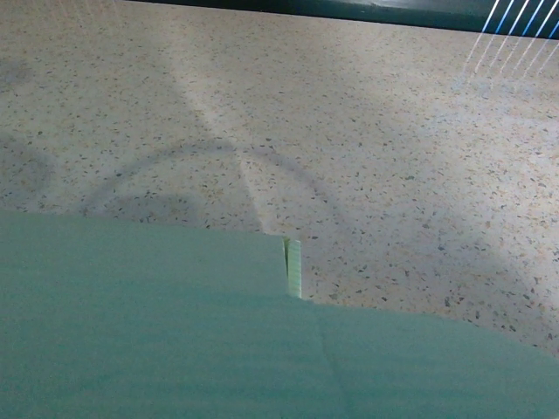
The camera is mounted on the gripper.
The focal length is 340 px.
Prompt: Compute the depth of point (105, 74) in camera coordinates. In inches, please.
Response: roughly 12.2 inches

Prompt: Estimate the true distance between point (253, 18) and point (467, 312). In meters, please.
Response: roughly 0.392 meters

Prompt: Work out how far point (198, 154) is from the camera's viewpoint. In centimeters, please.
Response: roughly 24.8 centimeters

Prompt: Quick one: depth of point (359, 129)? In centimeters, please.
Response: roughly 28.1 centimeters

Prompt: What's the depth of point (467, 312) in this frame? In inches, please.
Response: roughly 7.2 inches

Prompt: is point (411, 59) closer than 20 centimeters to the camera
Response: no

